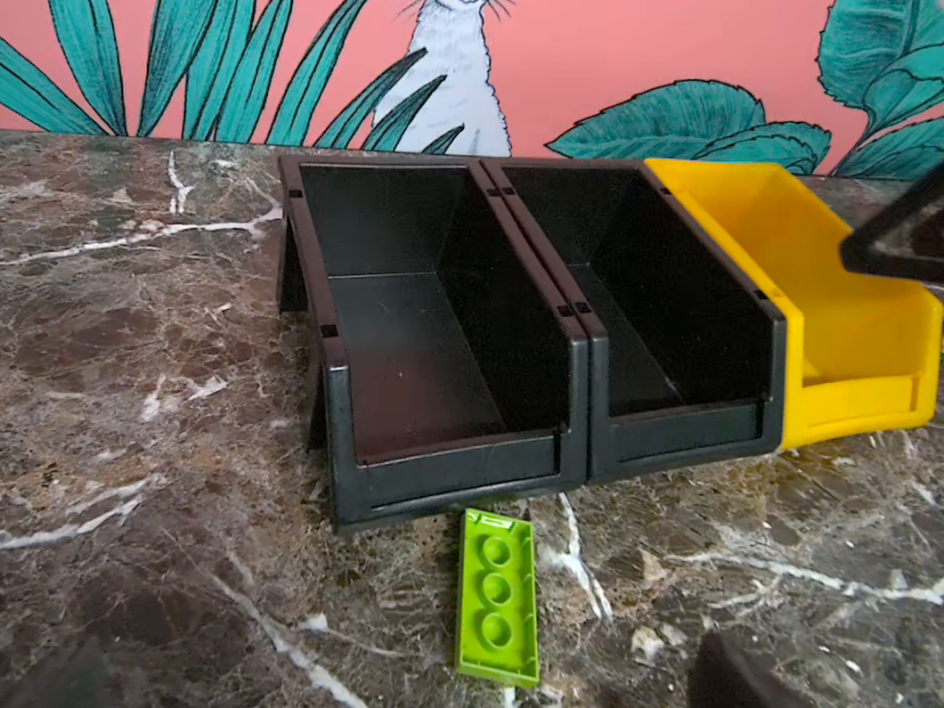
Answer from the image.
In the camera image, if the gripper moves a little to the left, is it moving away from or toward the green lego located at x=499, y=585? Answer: away from
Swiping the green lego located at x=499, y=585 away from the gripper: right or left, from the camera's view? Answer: right
